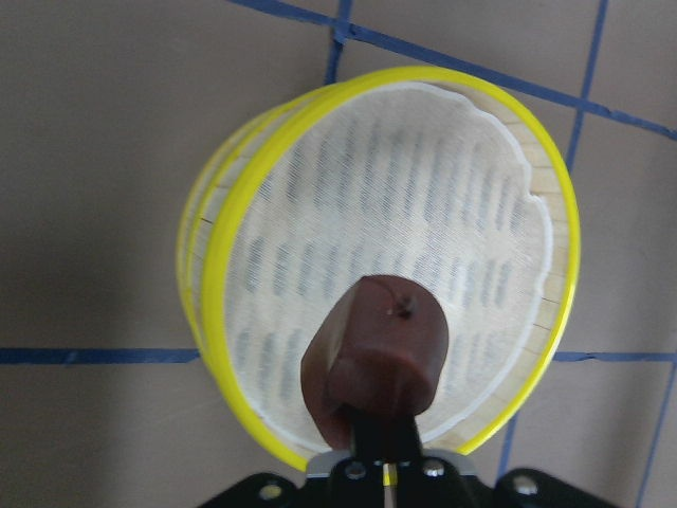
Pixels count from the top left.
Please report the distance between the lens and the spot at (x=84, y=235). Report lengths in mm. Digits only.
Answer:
294
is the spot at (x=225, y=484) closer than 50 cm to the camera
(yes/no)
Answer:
yes
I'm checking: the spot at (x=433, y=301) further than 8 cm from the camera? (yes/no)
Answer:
yes
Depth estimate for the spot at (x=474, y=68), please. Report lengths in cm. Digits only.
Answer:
38.6
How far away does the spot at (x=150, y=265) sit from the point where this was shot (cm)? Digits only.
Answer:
31.2
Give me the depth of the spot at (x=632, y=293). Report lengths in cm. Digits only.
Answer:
50.9
